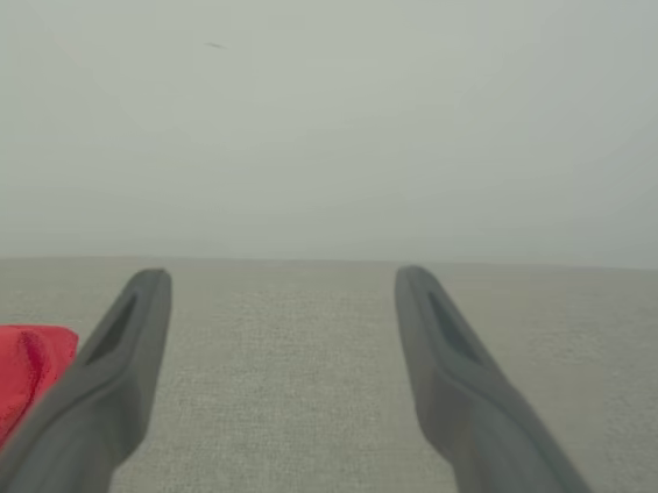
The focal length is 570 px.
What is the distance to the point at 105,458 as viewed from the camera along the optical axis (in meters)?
0.076

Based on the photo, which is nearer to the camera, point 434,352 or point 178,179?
point 434,352

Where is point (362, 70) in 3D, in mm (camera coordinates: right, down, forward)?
(33, -180, 583)

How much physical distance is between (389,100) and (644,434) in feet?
1.306

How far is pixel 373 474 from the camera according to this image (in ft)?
0.896

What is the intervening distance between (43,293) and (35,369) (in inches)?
7.40

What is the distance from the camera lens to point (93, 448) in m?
0.072

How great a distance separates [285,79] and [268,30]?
0.050 metres

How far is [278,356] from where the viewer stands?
1.155ft

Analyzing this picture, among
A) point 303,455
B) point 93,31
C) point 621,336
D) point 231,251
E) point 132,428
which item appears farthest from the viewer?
point 231,251

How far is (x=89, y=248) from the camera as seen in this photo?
648 mm

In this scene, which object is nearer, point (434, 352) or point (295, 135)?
point (434, 352)

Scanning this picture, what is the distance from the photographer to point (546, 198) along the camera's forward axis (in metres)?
0.654

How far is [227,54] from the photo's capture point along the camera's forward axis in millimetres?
568

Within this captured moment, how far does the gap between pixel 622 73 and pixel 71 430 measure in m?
0.660

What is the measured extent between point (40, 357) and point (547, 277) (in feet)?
1.270

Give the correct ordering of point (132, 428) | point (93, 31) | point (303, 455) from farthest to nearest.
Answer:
point (93, 31) > point (303, 455) > point (132, 428)

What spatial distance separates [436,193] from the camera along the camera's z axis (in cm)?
64.4

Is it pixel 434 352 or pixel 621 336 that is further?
pixel 621 336

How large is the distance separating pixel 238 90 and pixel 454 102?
226mm

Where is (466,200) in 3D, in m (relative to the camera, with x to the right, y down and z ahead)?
(0.153, -0.052, 0.649)

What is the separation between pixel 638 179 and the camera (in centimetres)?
65.2

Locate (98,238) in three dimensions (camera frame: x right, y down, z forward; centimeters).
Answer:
(-26.6, -0.9, 64.4)
